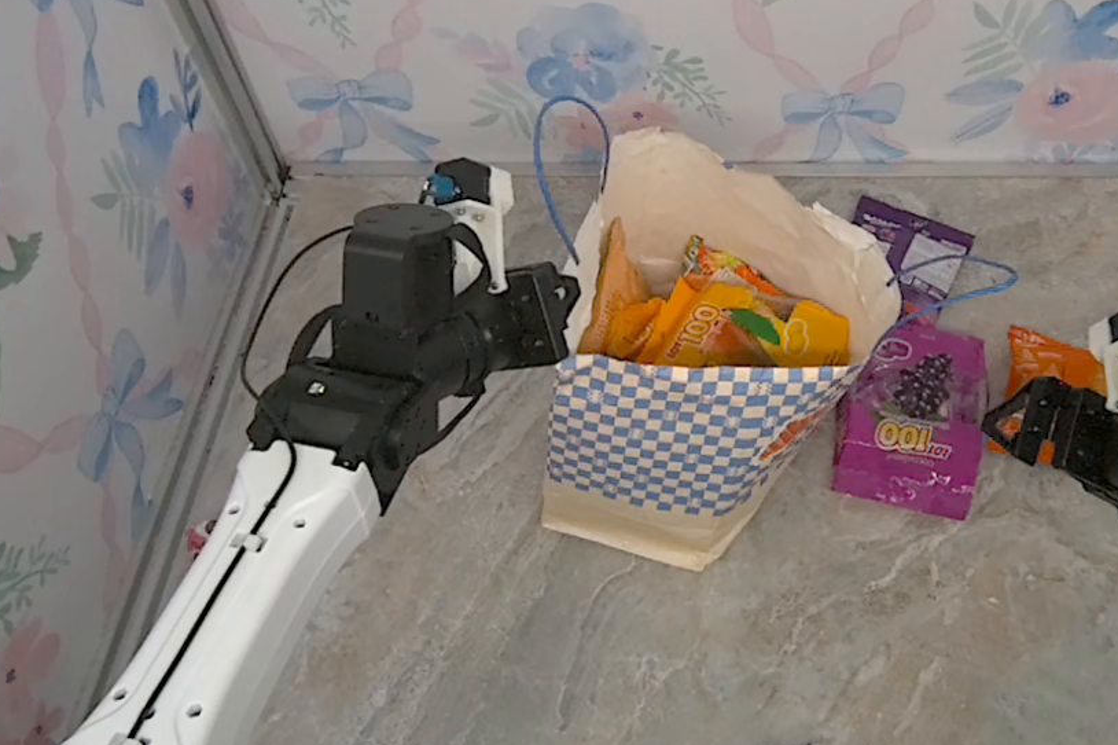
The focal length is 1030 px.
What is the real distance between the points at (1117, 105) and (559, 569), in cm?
81.7
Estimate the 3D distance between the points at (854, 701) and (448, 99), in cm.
77.7
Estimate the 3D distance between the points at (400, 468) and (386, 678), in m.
0.382
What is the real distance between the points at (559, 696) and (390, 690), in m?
0.140
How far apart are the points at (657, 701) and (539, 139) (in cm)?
46.9
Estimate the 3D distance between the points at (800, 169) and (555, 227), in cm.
53.8
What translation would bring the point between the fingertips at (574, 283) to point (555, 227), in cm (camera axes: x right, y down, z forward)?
-1.3, -4.3, -1.1
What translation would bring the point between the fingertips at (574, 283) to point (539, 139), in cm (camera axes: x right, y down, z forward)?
-2.1, -10.5, -4.3
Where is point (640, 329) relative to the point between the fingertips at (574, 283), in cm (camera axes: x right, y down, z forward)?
4.1, 4.3, 15.4
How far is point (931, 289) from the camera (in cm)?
110.1
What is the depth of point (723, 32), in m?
1.120
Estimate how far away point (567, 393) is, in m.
0.757
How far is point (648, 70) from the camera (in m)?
1.168
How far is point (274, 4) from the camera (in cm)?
109.0
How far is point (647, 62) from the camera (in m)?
1.160
